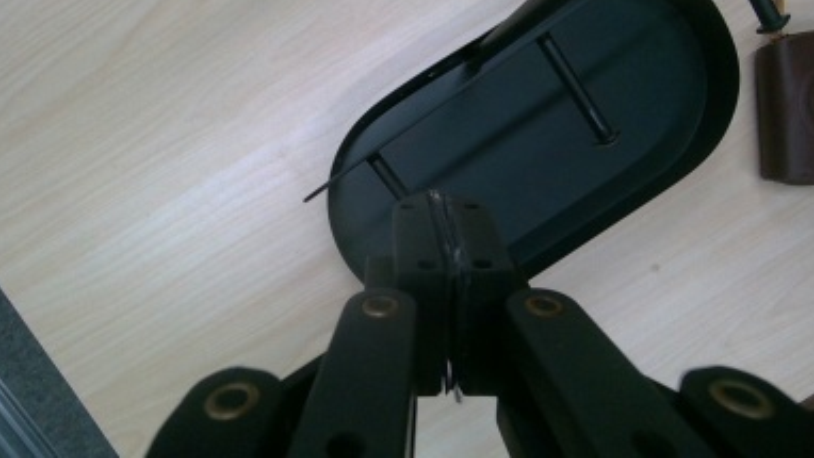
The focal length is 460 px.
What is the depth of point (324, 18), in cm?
32.0
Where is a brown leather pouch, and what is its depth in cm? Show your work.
Location: (802, 60)
Edge pixels: (800, 35), (800, 184)
Size in the image = 184 - 35 = 149 px
True size ≈ 10.0 cm
Depth = focal length · true size / size in the image = 460 · 10.0 / 149 = 30.9 cm
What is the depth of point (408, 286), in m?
0.08
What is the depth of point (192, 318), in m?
0.33
